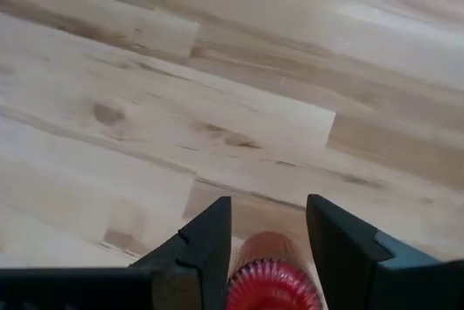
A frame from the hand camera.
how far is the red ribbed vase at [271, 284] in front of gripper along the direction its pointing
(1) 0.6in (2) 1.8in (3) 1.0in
3
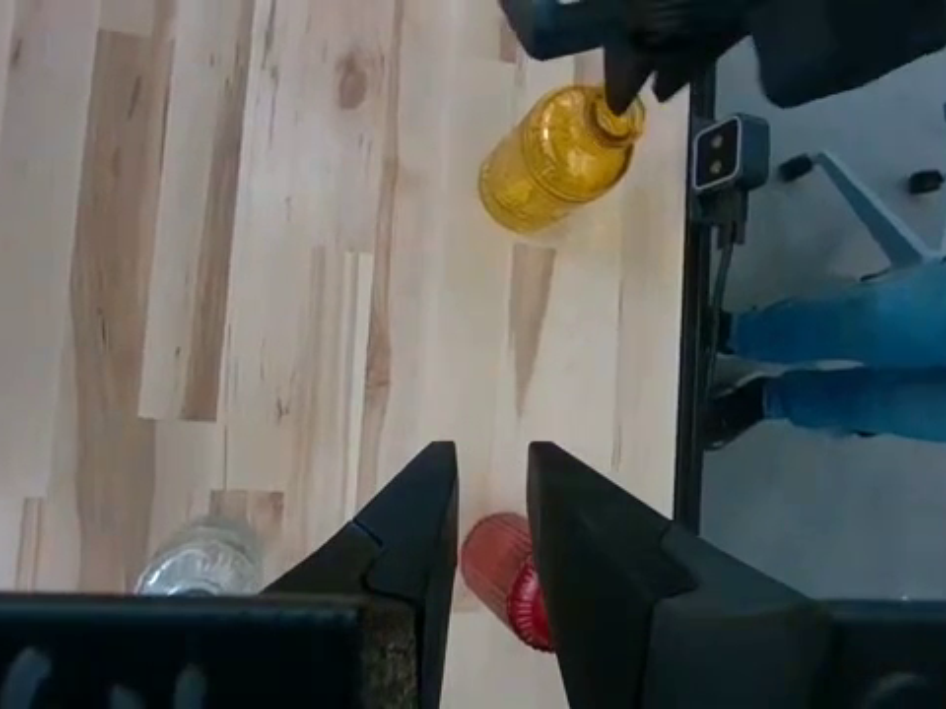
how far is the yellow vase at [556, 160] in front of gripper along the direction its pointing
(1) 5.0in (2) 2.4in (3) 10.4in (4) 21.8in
3
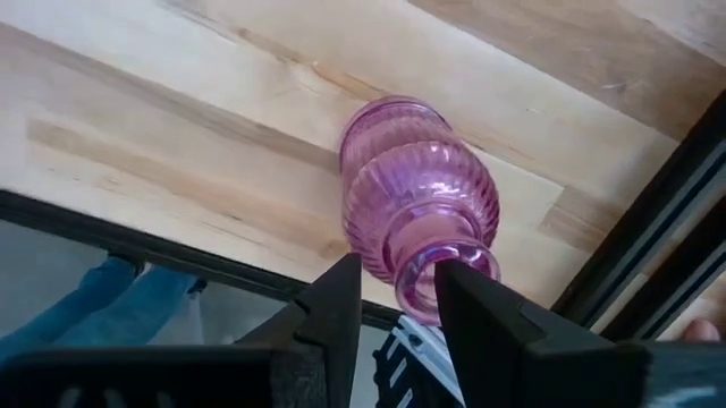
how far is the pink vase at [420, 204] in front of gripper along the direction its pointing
0.8in
